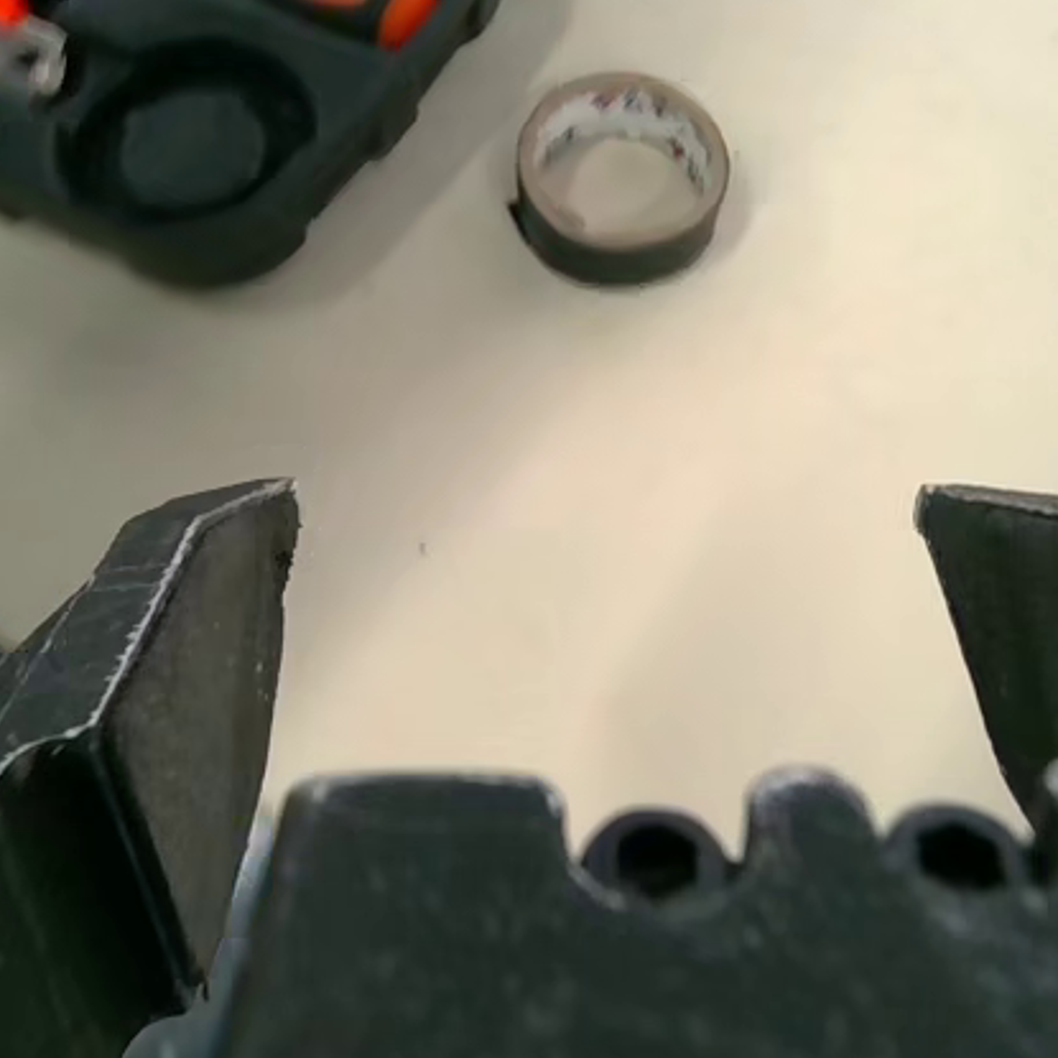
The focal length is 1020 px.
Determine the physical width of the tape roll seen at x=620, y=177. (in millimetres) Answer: Approximately 50 mm.
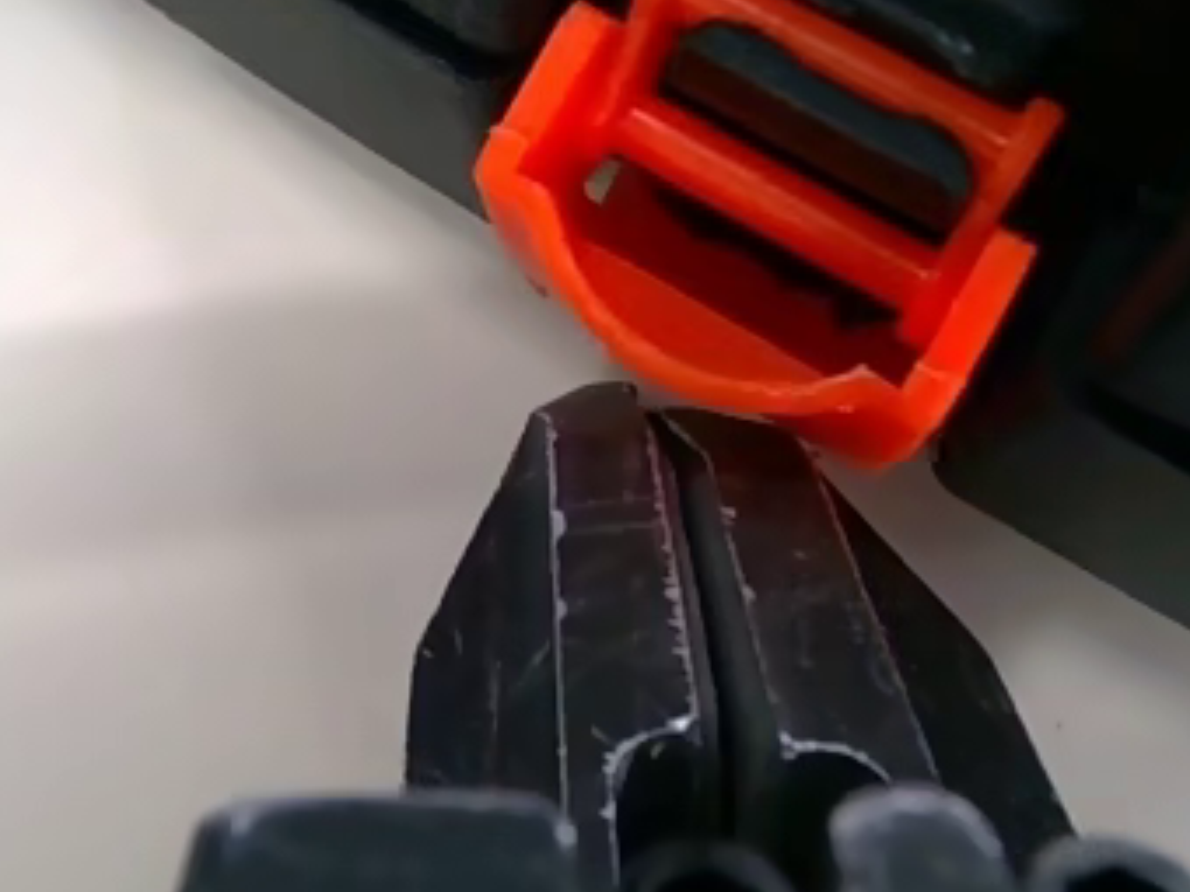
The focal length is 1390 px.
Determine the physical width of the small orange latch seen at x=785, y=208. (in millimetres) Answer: Approximately 28 mm.
